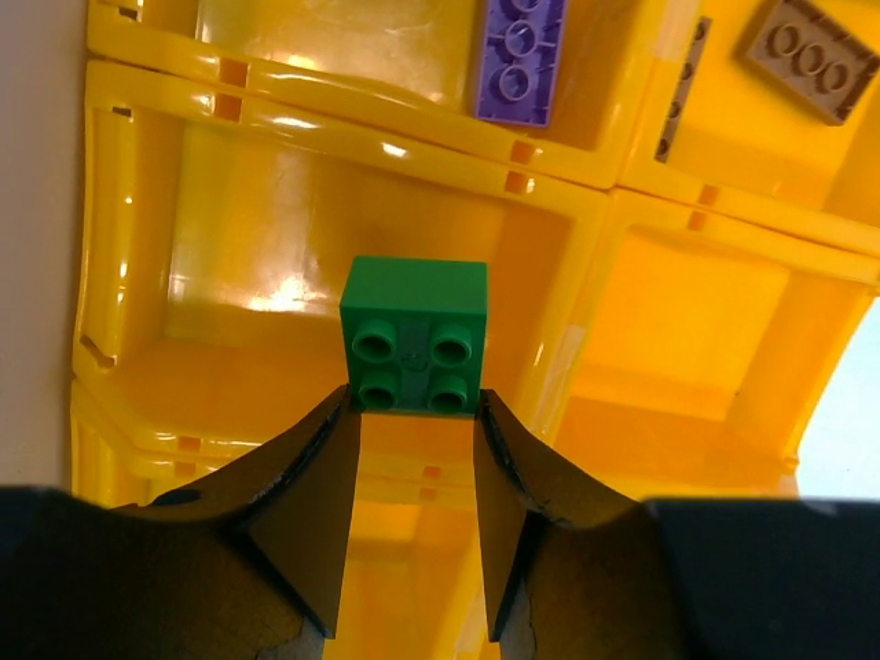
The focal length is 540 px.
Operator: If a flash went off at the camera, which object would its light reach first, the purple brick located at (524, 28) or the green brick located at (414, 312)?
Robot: the green brick
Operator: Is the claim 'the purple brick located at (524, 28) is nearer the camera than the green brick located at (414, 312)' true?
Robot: no
